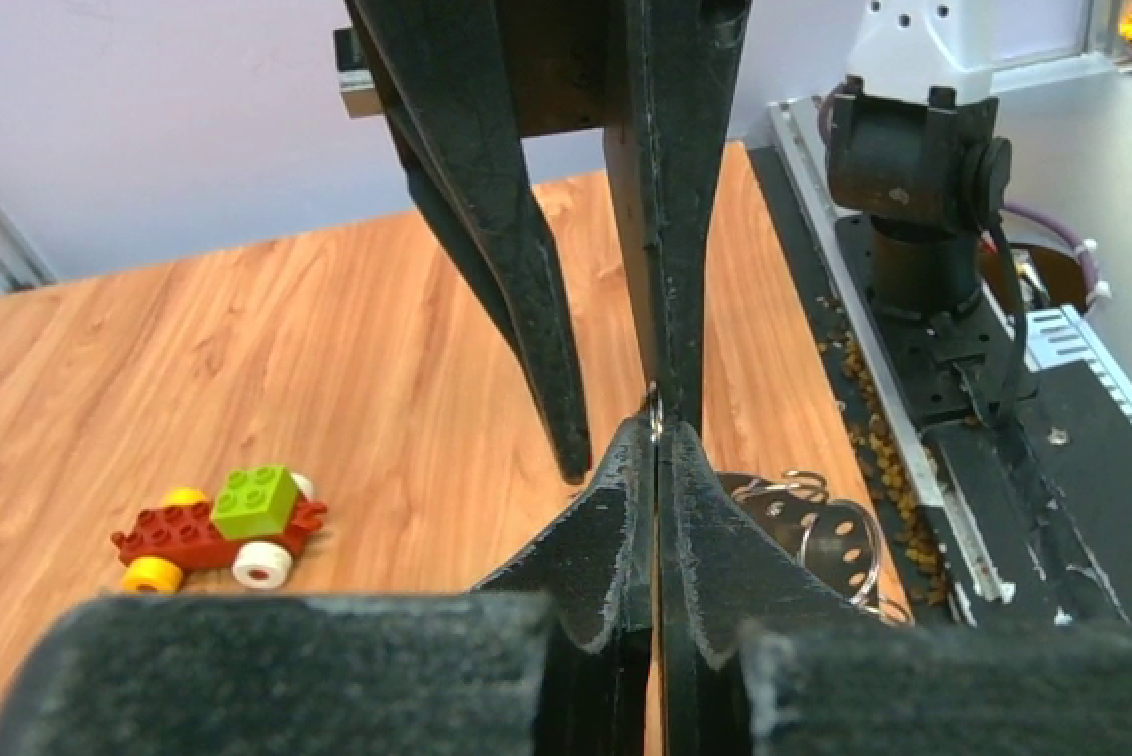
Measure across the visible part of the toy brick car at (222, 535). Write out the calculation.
Real span ~ 11.0 cm
Opposite edges: (119, 555), (321, 517)
Span in the image = sqrt((321 - 119)**2 + (555 - 517)**2) = 206 px
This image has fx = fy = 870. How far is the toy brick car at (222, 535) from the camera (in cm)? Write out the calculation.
Distance from the camera = focal length * real span / span in the image = 870 * 11.0 / 206 = 46.5 cm
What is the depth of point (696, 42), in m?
0.132
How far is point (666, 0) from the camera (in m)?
0.127
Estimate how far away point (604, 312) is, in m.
0.592
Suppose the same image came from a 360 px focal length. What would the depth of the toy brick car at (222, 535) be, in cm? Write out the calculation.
Distance from the camera = focal length * real span / span in the image = 360 * 11.0 / 206 = 19.2 cm
